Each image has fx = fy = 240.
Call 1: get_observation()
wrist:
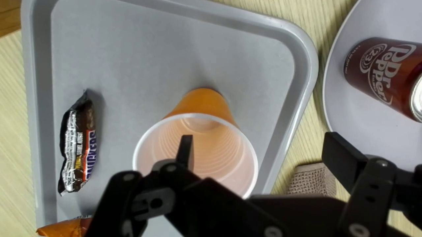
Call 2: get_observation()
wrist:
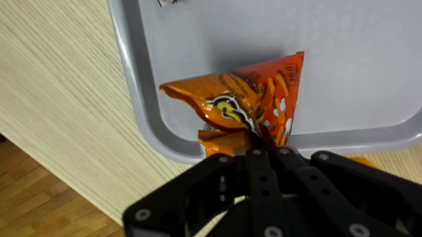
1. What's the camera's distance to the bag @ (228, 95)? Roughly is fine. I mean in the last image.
That's 139 millimeters.
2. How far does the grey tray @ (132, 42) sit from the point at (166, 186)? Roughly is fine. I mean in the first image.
It's about 199 millimeters.
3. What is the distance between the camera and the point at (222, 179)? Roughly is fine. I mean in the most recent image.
Estimated at 115 millimeters.
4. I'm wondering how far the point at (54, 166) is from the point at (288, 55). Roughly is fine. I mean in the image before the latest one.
roughly 328 millimeters
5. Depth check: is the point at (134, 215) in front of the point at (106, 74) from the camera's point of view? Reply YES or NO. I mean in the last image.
YES
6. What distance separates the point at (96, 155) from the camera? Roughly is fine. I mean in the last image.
266 millimeters from the camera.
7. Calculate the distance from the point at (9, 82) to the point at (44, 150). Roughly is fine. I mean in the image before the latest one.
Best guess: 88 millimeters.
